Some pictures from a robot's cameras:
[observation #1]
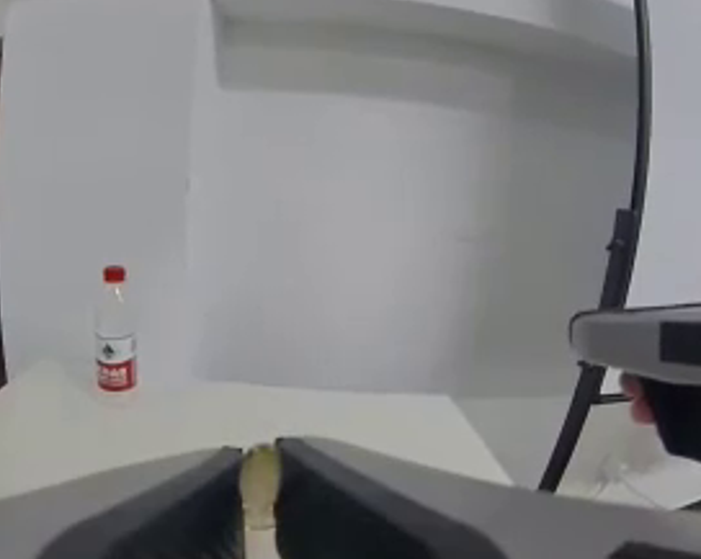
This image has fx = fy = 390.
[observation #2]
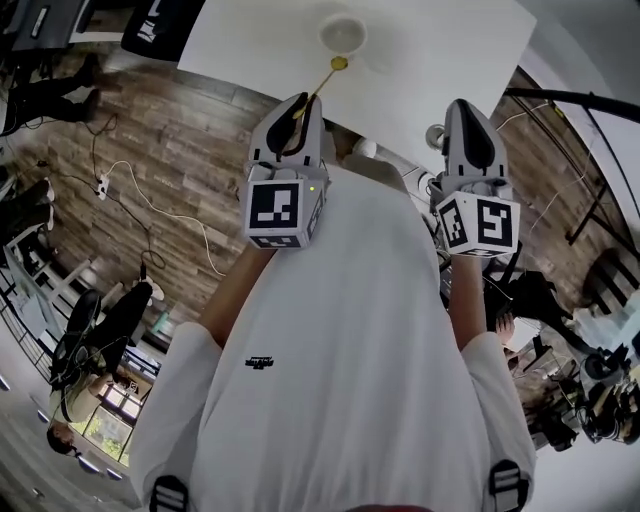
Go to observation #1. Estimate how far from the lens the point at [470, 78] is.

77.4 cm

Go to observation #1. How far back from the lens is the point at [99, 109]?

48.8 cm

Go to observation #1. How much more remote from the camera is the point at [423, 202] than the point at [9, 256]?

30.8 cm

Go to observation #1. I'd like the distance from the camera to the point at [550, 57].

77.6 cm

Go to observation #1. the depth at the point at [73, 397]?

47.8 cm

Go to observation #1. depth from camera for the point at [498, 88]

79.2 cm

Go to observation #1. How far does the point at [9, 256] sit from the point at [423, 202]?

80.8 cm

